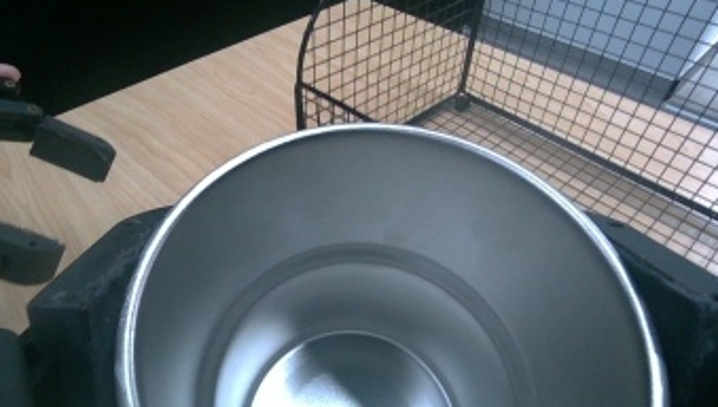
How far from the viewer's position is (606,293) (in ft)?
0.233

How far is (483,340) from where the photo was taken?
0.294 feet

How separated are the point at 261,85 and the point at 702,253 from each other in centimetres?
40.4

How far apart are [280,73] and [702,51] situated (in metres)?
1.733

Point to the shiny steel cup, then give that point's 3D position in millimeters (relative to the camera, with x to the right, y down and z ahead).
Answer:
(386, 312), at (6, 23, 96)

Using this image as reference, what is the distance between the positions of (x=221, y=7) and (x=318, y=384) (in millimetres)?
1364

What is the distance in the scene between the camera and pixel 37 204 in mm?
354

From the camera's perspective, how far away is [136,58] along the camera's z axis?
3.715 feet

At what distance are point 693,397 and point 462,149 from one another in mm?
48

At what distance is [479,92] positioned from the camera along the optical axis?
47.7cm

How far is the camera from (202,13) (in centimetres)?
122.3

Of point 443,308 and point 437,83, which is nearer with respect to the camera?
point 443,308

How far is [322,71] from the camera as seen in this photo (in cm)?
51.5

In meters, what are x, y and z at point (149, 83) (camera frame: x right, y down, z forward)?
(-0.229, -0.131, 0.486)

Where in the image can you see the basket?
(555, 66)

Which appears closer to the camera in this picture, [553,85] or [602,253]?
[602,253]

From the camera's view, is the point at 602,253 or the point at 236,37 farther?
the point at 236,37

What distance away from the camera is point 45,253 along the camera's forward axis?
0.179 m

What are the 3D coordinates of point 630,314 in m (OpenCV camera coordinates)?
(0.038, 0.016, 0.067)
